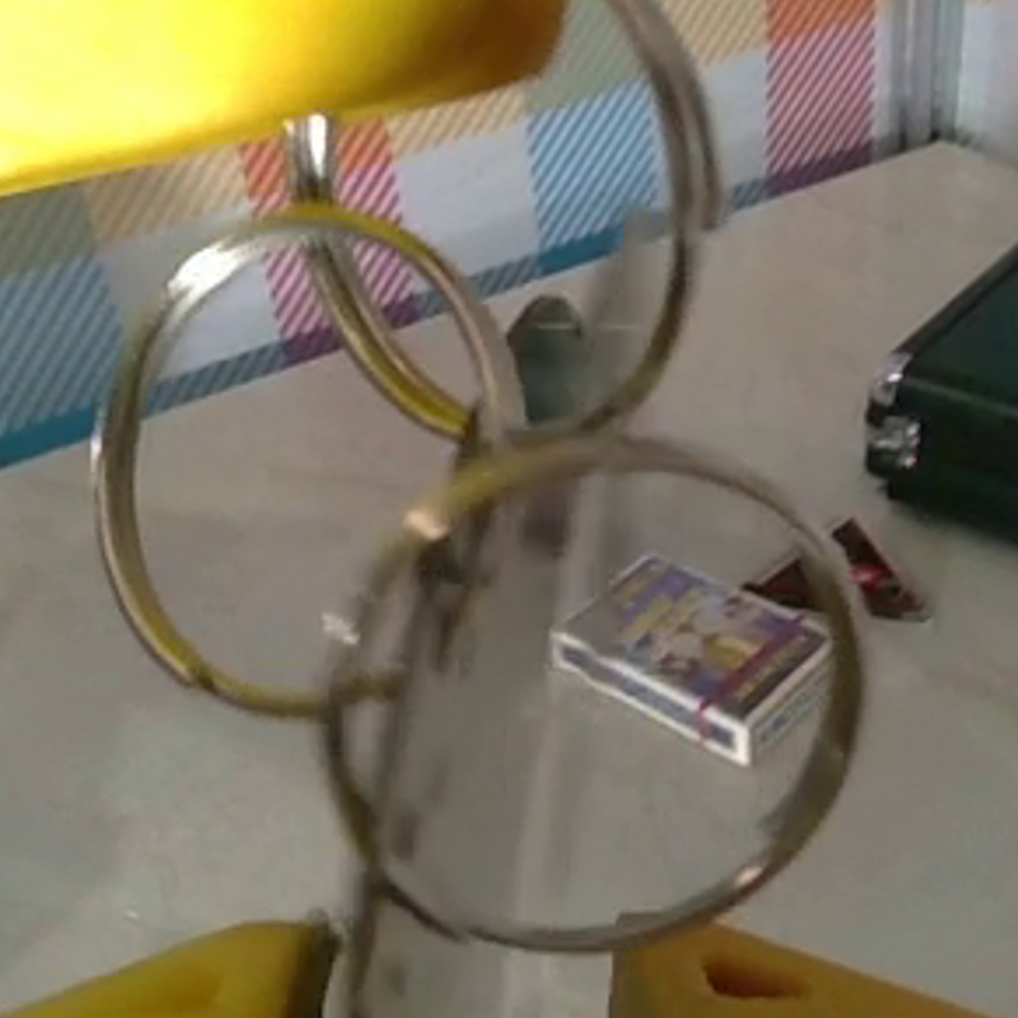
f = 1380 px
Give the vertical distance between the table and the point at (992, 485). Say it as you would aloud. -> four centimetres
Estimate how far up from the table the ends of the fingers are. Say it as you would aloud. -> twenty-seven centimetres
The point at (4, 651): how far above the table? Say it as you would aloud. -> zero centimetres
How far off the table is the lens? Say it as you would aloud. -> thirty-five centimetres
